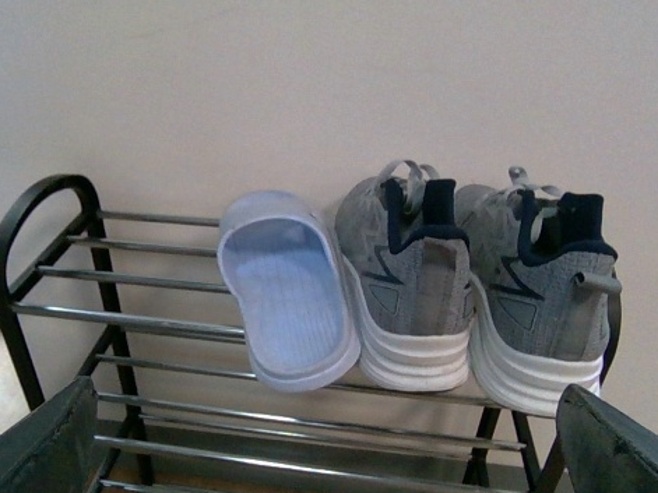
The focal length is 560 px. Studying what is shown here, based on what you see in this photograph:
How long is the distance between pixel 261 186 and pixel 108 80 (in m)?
0.19

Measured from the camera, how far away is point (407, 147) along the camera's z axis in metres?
0.57

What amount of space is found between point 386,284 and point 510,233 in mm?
98

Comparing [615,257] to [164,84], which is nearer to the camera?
[615,257]

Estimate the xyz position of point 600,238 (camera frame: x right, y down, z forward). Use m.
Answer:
(0.182, -0.005, 0.390)

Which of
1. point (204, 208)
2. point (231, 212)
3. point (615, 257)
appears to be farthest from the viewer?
point (204, 208)

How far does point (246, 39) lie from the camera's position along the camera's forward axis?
528 mm

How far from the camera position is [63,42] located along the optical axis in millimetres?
538

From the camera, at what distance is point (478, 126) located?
1.831 feet

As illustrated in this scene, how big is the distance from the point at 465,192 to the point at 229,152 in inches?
9.50

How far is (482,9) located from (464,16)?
0.02 m

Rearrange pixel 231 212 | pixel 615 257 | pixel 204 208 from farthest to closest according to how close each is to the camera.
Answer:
pixel 204 208 → pixel 231 212 → pixel 615 257

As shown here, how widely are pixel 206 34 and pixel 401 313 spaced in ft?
1.11

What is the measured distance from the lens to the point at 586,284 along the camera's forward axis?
317 millimetres

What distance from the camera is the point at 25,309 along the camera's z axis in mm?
461

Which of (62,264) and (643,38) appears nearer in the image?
(643,38)

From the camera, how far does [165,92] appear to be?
0.56 m

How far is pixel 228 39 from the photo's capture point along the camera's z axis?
52.9 centimetres

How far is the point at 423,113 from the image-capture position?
0.55 meters

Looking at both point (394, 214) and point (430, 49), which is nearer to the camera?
point (394, 214)

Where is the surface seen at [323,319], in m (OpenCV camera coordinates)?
(-0.005, 0.054, 0.411)

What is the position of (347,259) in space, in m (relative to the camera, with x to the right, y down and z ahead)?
(0.014, 0.011, 0.462)

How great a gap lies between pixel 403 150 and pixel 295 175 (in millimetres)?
113
